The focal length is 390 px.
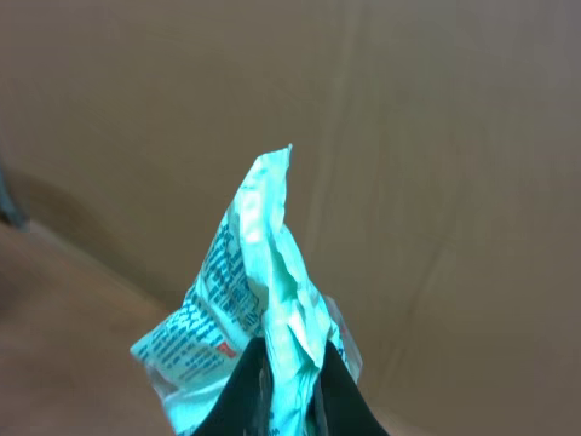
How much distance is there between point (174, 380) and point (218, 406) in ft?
0.218

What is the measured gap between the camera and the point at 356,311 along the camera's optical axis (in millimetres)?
490

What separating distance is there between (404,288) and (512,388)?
0.159m

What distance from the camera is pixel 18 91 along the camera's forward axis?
2.175 ft

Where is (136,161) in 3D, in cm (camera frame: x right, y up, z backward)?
(-22.8, 8.4, -58.5)

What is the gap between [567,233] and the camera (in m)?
0.325

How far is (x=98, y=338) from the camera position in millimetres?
602

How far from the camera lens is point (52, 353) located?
1.877 feet

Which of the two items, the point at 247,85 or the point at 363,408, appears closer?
the point at 363,408

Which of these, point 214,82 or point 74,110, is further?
point 74,110

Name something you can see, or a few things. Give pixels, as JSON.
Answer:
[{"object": "teal crinkled plastic packet", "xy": [265, 302]}]

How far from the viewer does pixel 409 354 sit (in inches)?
18.80

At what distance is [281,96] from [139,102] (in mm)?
226

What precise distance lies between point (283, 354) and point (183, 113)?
0.461 meters

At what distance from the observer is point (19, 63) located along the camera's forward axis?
626mm

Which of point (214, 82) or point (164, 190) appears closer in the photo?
point (214, 82)

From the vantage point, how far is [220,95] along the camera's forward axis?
44.9 centimetres

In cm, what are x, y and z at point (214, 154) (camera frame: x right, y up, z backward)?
(-9.4, 8.0, -49.5)
